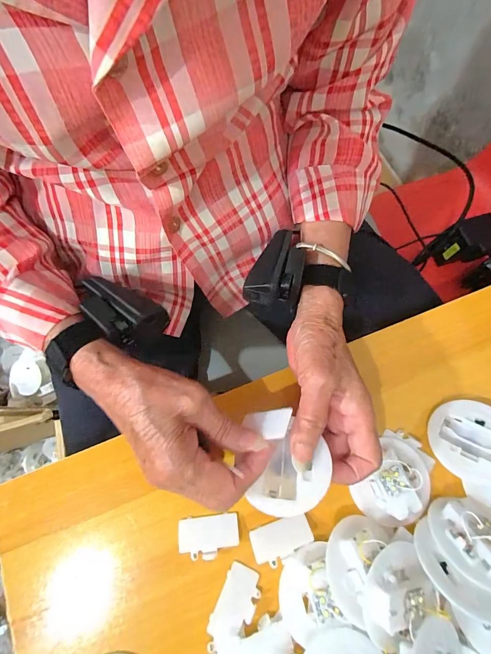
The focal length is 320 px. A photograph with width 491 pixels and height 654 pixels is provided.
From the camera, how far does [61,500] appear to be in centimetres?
26.8

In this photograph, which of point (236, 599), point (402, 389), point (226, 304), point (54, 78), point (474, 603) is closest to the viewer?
point (54, 78)

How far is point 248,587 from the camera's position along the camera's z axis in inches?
9.79

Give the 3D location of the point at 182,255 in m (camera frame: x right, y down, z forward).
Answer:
(-0.055, -0.063, 0.279)

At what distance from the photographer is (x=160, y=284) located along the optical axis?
0.997 feet

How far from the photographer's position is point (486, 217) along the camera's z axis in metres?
0.506

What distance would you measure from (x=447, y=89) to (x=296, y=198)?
2.332ft

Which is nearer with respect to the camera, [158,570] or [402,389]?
[158,570]

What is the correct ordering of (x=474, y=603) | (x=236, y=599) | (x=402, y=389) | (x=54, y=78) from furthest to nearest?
(x=402, y=389) > (x=236, y=599) > (x=474, y=603) > (x=54, y=78)

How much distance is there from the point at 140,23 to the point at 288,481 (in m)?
0.264

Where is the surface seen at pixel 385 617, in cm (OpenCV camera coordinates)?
(9.1, 18.9, 20.7)

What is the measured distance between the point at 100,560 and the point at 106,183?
29.5cm

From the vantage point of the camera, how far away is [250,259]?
0.342m

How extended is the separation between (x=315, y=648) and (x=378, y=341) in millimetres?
243

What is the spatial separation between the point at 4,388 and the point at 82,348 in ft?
2.172

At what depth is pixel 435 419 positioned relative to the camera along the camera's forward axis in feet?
0.914

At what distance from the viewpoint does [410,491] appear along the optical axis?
256 millimetres

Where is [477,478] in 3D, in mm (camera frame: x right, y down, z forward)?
(186, 122, 256)

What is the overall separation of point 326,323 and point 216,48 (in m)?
0.176

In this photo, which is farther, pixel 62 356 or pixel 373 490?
pixel 373 490

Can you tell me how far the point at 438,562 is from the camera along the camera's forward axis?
0.223 m

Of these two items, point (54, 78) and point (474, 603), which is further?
point (474, 603)

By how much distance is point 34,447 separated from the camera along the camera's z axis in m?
0.661
